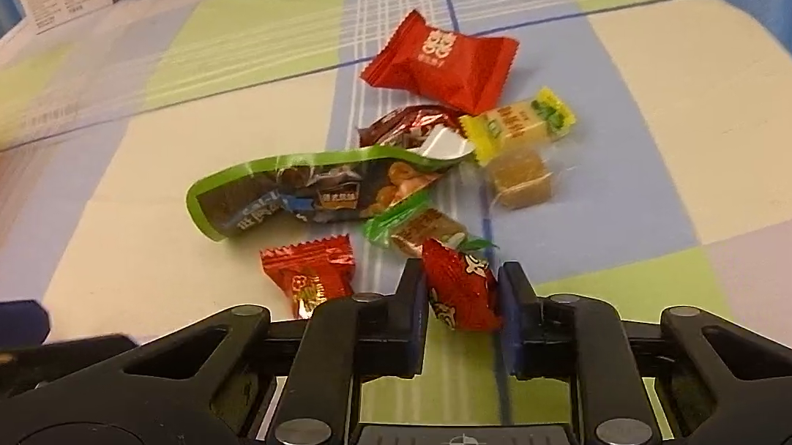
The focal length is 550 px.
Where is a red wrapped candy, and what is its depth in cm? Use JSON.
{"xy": [460, 288], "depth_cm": 13.3}
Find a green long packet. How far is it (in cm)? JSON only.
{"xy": [310, 195], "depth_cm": 20.5}
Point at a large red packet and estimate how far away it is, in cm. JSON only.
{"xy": [441, 69], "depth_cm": 26.1}
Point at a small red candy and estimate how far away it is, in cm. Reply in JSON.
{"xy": [310, 275], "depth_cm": 18.0}
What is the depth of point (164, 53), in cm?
38.3
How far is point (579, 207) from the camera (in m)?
0.208
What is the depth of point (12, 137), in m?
0.337
